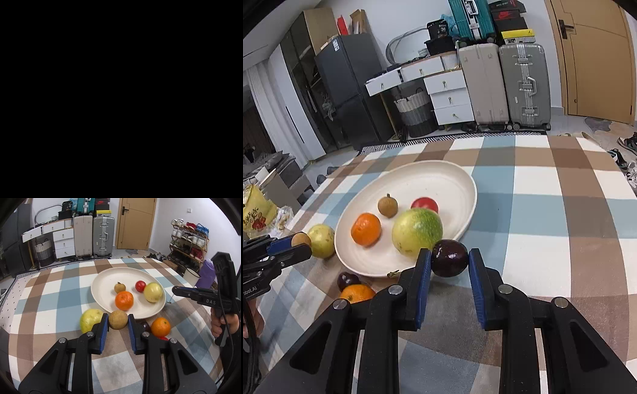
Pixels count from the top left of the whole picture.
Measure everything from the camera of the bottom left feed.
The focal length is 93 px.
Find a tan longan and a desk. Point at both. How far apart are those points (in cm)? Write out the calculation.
Tan longan: pixel (118, 319), depth ≈ 10.4 cm
Desk: pixel (49, 294), depth ≈ 21.9 cm
Difference in the image plane ≈ 20.2 cm
Depth difference = 21.9 - 10.4 = 11.5 cm
Straight-line distance = √(difference in the image plane² + depth difference²) = √(20.2² + 11.5²) = 23.2 cm
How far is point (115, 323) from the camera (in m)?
0.103
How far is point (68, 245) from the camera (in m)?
1.199
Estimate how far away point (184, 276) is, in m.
1.024
